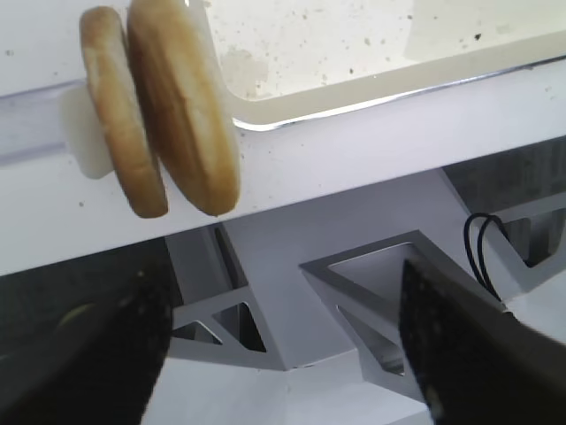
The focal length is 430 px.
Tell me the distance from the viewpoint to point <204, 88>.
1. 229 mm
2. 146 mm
2

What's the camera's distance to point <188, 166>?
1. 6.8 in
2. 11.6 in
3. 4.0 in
1

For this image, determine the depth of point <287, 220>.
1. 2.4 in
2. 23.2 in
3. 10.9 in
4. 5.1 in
2

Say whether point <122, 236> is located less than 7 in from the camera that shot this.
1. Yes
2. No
2

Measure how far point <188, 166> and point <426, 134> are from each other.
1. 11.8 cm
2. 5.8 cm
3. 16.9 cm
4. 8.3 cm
3

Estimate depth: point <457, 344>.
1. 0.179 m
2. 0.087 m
2

